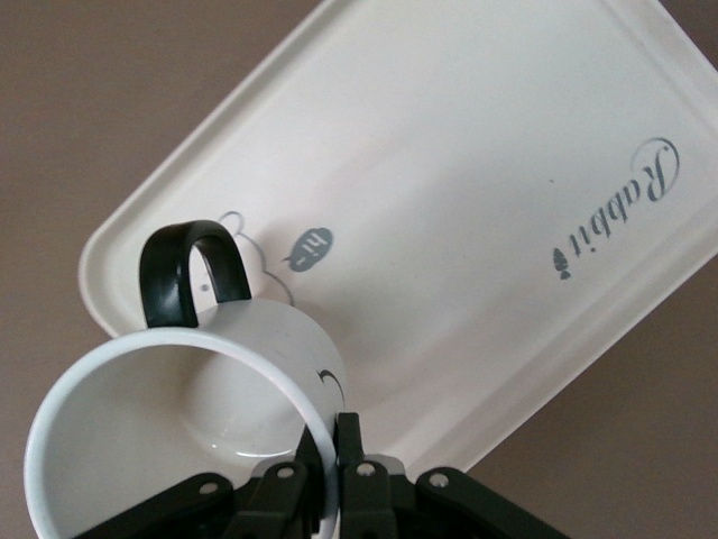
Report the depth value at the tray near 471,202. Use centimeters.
~22.4 cm

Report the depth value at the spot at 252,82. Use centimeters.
~21.6 cm

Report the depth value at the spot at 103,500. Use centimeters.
~14.3 cm

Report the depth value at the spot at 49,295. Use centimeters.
~23.2 cm

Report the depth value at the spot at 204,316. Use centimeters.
~14.6 cm

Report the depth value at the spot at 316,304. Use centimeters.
~22.9 cm

